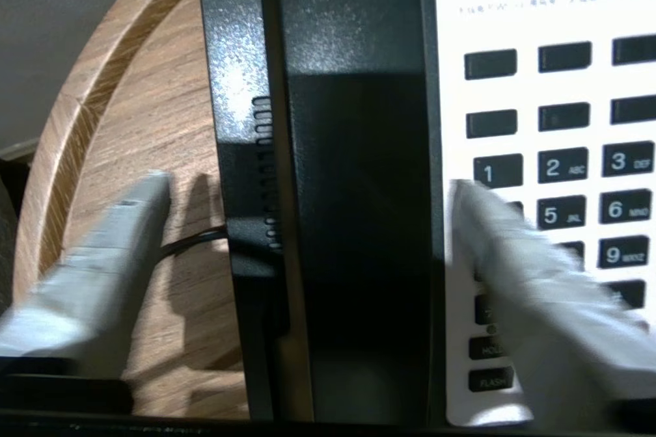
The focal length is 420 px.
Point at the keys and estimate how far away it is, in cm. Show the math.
Pixel: (567, 164)
Edge pixels: (538, 167), (587, 163)
Span in the image = √((587 − 538)² + (167 − 163)²) = 49 px
Actual span ≈ 1.5 cm
Depth = focal length × actual span ÷ span in the image = 420 × 1.5 ÷ 49 = 12.9 cm
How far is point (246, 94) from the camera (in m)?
0.135
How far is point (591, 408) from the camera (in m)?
0.068
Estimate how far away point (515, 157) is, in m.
0.133
